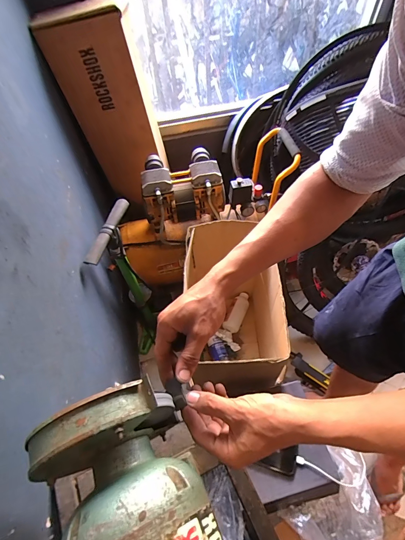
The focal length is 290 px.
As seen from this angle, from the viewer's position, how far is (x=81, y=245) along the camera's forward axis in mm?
768

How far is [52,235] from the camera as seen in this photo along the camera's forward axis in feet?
2.007

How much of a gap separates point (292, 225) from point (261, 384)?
0.624 metres

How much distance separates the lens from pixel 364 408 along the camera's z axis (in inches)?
12.04

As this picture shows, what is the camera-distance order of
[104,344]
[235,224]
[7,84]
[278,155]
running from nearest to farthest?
[7,84] < [104,344] < [235,224] < [278,155]

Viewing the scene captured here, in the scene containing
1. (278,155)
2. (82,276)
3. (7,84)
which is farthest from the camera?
(278,155)

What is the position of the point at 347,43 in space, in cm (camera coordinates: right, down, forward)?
(46.4, -72.4, 92.6)

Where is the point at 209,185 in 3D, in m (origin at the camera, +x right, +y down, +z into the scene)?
(0.022, -0.285, 0.975)

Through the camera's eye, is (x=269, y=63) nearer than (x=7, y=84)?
No

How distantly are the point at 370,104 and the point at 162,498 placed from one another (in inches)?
16.26

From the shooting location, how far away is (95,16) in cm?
78.1

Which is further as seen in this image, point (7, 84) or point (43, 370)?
point (7, 84)

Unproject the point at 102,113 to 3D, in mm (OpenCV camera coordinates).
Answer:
(-331, -519, 963)

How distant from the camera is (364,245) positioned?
3.493ft

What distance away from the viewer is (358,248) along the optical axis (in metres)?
1.069

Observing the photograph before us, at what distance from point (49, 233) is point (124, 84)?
0.630 m

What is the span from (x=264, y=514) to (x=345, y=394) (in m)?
0.555

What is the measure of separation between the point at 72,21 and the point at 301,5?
2.591 ft

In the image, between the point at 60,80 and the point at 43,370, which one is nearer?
the point at 43,370

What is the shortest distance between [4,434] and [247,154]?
51.26 inches

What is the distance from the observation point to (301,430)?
0.986ft

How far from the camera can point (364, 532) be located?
0.674 meters

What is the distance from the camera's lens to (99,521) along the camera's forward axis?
236 mm
